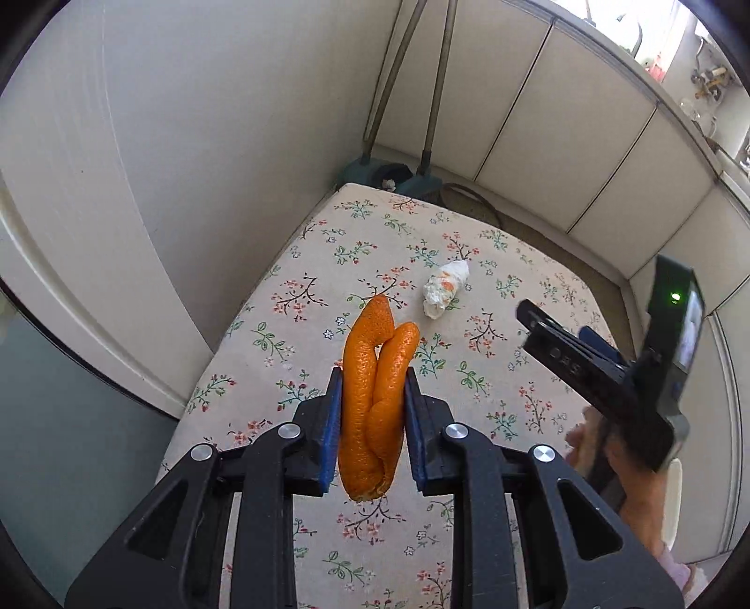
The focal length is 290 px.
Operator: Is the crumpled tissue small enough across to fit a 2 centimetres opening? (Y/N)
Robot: N
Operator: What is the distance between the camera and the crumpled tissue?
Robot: Measured from the camera, the crumpled tissue is 28.4 centimetres away.
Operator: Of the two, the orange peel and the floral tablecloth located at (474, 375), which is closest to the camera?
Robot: In this photo, of the orange peel and the floral tablecloth, the one closer to the camera is the orange peel.
